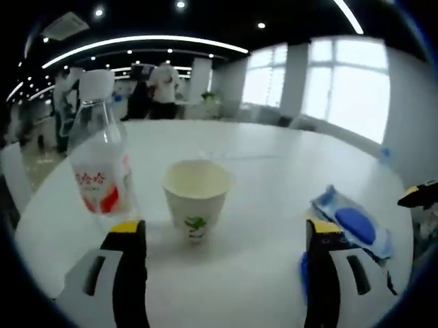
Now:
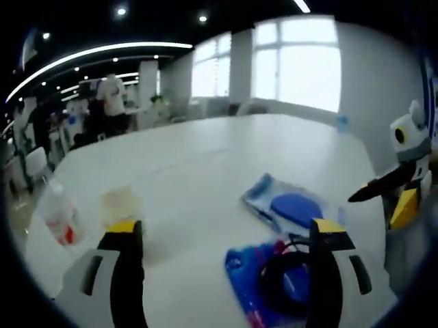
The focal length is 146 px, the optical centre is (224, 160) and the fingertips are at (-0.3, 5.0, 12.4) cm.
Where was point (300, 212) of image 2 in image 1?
[359, 226]
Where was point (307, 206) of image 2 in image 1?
[364, 222]
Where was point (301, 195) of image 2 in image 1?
[359, 211]
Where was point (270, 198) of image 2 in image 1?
[335, 208]
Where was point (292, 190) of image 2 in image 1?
[352, 206]
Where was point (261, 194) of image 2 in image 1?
[327, 203]
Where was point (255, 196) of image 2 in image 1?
[323, 204]
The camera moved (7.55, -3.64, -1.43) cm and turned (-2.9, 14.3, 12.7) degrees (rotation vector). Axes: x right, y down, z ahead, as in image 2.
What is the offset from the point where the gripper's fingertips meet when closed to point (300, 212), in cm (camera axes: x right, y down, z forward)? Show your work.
In image 1: (359, 226)
Lens distortion: too large to triangulate
Estimated depth: about 22.4 cm
Right of the camera: about 13.5 cm
Down from the camera: about 9.3 cm
From the fingertips = (right, down, depth) - fingertips = (13.5, 9.3, 22.4) - (-0.3, 5.0, 12.4) = (13.8, 4.3, 10.0) cm
Between the fingers? no
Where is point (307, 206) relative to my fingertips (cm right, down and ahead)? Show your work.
In image 1: (364, 222)
Lens distortion: too large to triangulate
Estimated depth: about 23.5 cm
Right of the camera: about 15.8 cm
Down from the camera: about 8.7 cm
From the fingertips = (right, down, depth) - fingertips = (15.8, 8.7, 23.5) - (-0.3, 5.0, 12.4) = (16.1, 3.7, 11.1) cm
Between the fingers? no
